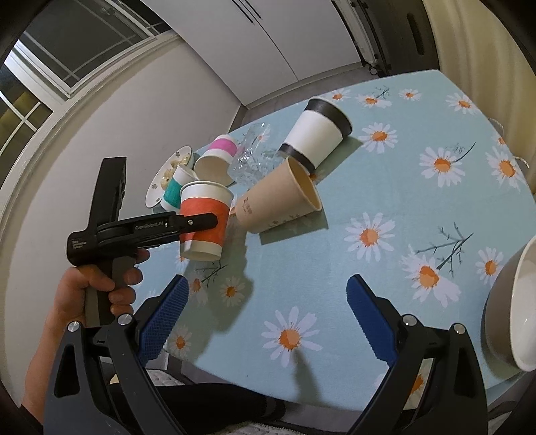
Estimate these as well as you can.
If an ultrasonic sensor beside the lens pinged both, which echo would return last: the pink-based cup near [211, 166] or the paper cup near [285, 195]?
the pink-based cup
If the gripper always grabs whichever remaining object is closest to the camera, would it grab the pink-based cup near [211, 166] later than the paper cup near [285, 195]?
yes
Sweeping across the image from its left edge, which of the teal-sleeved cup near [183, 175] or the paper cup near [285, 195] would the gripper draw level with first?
the teal-sleeved cup
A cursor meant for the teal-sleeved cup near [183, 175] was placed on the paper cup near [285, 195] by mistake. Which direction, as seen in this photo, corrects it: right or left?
left
